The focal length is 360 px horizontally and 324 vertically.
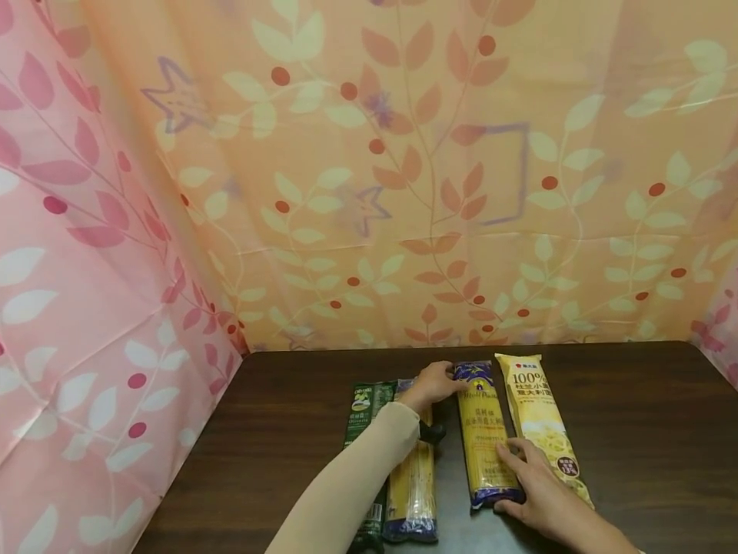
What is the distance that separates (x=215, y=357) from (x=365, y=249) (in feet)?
1.294

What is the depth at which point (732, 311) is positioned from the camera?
60.9 cm

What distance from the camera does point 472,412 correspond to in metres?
0.620

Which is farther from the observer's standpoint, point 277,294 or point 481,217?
point 277,294

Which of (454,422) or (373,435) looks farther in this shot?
(454,422)

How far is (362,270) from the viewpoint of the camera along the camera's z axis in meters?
0.695

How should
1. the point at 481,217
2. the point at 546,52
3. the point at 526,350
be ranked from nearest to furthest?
the point at 546,52 → the point at 481,217 → the point at 526,350

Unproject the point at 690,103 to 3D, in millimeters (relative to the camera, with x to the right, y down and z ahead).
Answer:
(438, -263, 440)

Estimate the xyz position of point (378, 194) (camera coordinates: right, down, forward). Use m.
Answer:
(0.017, -0.152, 0.596)

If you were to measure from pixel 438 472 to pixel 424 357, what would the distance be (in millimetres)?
347

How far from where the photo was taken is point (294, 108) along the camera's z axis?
1.729ft

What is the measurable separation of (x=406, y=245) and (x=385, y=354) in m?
0.370

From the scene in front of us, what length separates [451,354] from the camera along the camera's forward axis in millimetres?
921

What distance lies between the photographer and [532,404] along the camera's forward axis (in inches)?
24.22

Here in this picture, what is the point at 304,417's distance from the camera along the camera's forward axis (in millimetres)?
742

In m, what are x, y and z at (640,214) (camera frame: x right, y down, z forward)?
(0.451, -0.115, 0.548)

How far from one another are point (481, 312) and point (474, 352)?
0.792 feet

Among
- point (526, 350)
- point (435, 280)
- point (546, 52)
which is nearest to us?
point (546, 52)

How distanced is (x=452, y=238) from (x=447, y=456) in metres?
0.417

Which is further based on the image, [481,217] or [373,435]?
[481,217]

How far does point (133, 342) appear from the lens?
0.570 metres

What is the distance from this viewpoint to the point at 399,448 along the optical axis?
0.502 m

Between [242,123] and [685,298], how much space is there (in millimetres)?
872
